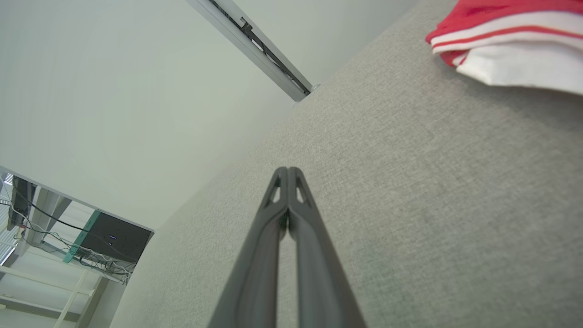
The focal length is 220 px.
Could you estimate how far the point at (x=403, y=90) is from the camera? Tell me briefly.
Estimated at 0.198 m.
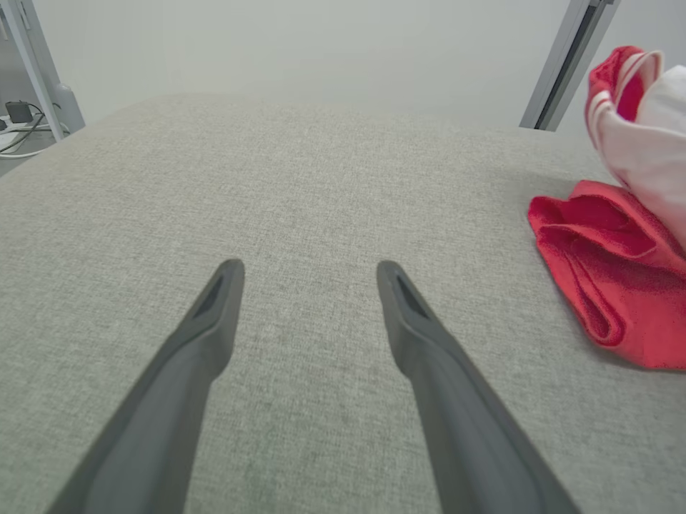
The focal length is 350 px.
Could you estimate how far the garment at (x=622, y=285) is from the camera? Tell me briefly.
Estimated at 0.181 m.
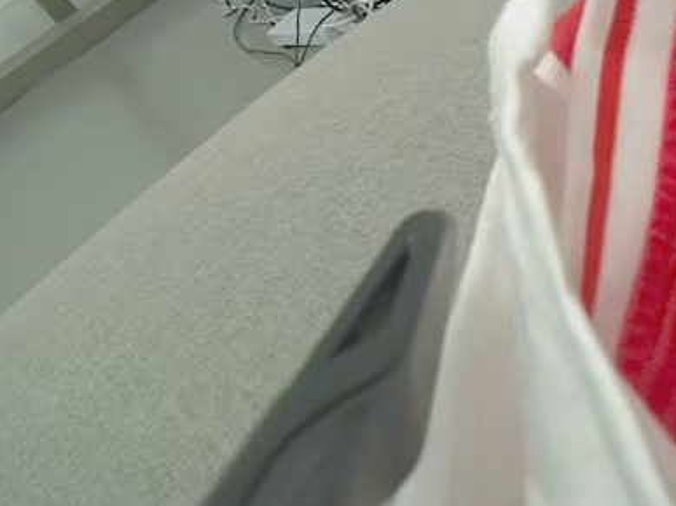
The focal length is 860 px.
Could you estimate how far the point at (x=254, y=149) is from the camera? Tell me briefly.
Estimated at 0.447 m.
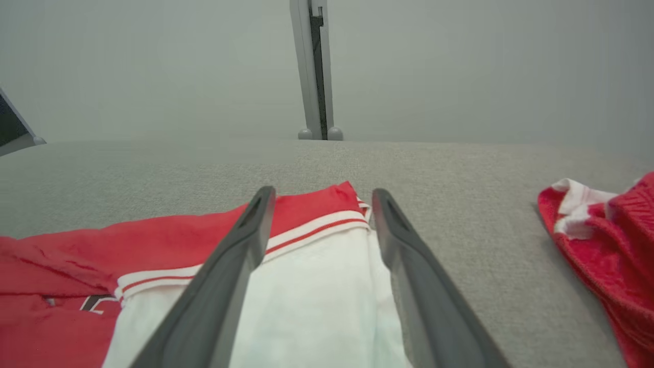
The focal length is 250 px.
Could you estimate how far the point at (x=511, y=98) is from the camera? Tell me briefly.
Estimated at 0.526 m.
